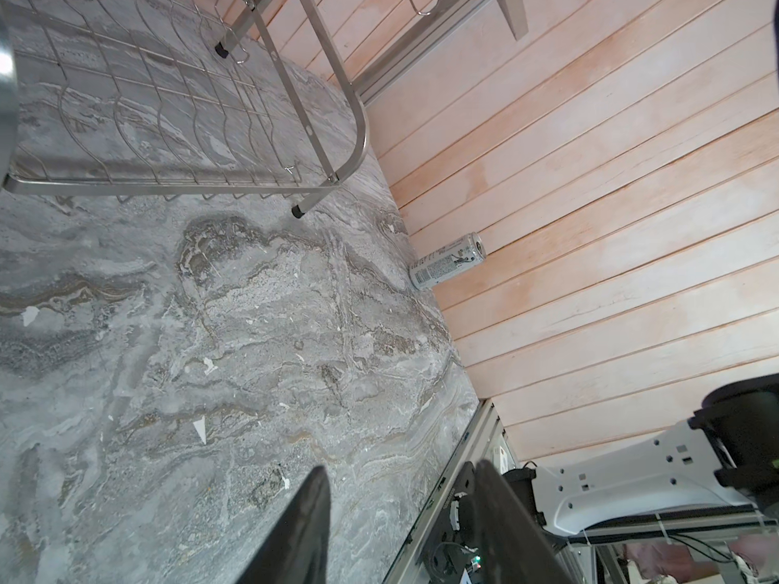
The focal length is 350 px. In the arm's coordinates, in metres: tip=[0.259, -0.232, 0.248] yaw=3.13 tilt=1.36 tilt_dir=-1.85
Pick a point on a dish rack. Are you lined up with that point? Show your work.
Dish rack: pixel (118, 95)
Going straight down, the gripper lands at: (77, 569)
Gap right in the image ≈ -0.149 m (measured parallel to the ground, though from here the point appears right of the landing spot)
Gap up in the image ≈ 0.323 m
Image right, in the arm's axes = (cos(yaw), sin(yaw)) = (cos(3.13), sin(3.13)) = (-1.000, 0.012)
Image up, in the arm's axes = (-sin(yaw), cos(yaw)) = (-0.012, -1.000)
Move = gap right * image right + gap up * image up = -0.149 * (-1.000, 0.012) + 0.323 * (-0.012, -1.000) = (0.145, -0.325) m
New position = tip + move = (0.259, -0.232) + (0.145, -0.325) = (0.404, -0.557) m
Distance to move = sqrt(0.145^2 + (-0.325)^2) = 0.356 m
Lined up (within 0.02 m)? 0.356 >= 0.02, so no
